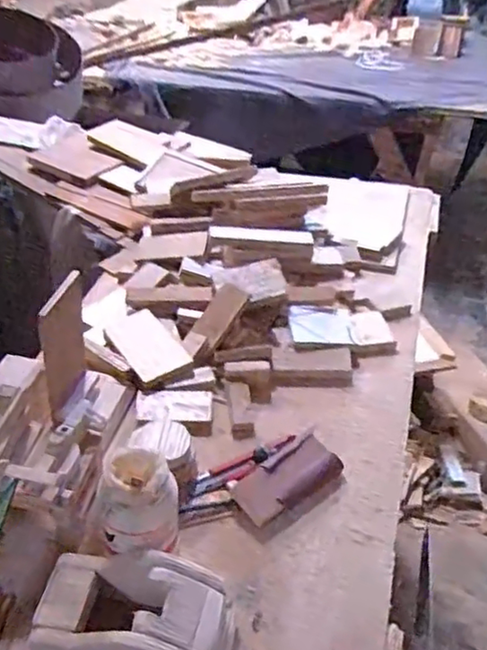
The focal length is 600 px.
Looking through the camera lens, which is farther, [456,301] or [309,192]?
[456,301]

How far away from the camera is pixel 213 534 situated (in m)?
0.64

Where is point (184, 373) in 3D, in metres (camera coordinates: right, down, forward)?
(-0.083, 0.069, 0.811)

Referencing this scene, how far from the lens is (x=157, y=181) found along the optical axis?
1.18 metres

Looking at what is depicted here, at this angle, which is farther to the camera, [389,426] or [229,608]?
[389,426]

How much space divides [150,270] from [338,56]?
1965 millimetres

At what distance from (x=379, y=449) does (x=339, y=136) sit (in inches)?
73.94

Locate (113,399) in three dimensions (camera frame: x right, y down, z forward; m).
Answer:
(-0.171, 0.098, 0.764)

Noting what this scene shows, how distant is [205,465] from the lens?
71.4 cm

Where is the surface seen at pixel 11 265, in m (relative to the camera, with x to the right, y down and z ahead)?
(-0.519, -0.128, 1.320)

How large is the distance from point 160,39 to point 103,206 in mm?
1716

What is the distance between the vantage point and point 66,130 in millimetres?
1320

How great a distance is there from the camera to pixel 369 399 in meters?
0.82

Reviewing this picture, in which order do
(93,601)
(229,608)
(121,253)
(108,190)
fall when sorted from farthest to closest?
(108,190)
(121,253)
(229,608)
(93,601)

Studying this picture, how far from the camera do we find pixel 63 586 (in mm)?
517

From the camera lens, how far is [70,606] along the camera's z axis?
50.9 centimetres

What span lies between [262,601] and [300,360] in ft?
1.13

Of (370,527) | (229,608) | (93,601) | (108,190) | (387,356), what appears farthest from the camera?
(108,190)

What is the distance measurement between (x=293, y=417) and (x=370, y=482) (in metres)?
0.13

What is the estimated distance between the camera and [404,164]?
2.47 m

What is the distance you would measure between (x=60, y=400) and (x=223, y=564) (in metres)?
0.28

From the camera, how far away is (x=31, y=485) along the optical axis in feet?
1.80

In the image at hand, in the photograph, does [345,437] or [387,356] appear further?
[387,356]
